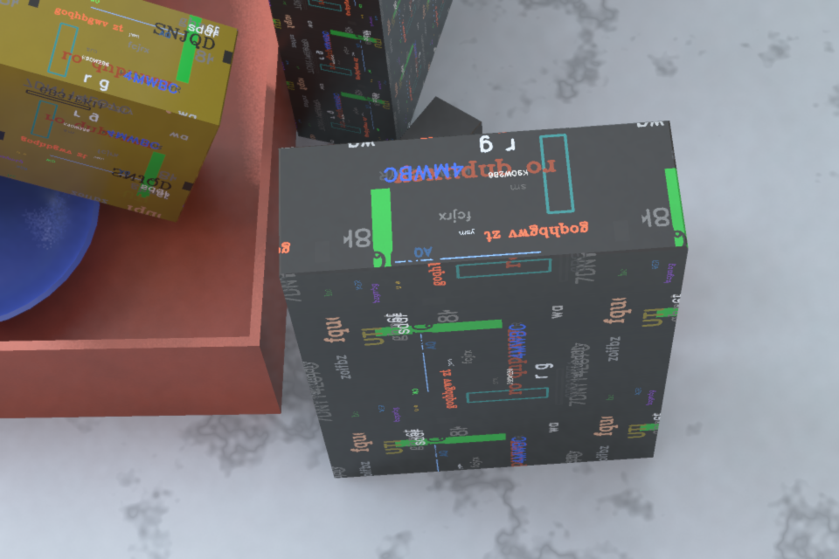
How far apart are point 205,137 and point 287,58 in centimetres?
7.2

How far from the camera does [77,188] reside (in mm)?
833

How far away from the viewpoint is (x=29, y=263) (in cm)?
85.6

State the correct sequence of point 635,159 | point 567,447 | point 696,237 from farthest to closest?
1. point 696,237
2. point 567,447
3. point 635,159

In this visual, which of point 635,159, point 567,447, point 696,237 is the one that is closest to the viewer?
point 635,159

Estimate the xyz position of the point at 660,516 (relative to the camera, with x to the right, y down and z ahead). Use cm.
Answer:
(11.4, 11.2, 77.6)

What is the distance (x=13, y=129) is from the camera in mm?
794

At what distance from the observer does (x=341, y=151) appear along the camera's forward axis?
0.645 metres

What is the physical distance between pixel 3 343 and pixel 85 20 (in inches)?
6.18

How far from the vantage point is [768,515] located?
2.537 feet

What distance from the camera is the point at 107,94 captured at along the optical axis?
2.504 ft

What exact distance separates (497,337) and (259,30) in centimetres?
32.7

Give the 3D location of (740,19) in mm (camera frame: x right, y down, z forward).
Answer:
(179, -145, 914)

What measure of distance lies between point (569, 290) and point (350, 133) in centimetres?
26.7

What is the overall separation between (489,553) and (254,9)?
0.349 meters

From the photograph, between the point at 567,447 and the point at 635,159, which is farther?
the point at 567,447

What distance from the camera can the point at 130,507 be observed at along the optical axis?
79.4cm

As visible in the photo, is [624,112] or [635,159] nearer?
[635,159]

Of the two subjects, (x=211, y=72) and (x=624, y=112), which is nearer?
(x=211, y=72)

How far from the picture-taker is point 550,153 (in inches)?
25.13

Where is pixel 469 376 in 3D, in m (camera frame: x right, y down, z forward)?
(0.021, 0.042, 0.703)

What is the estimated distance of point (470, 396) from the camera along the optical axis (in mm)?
721

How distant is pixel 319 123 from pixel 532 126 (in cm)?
11.5
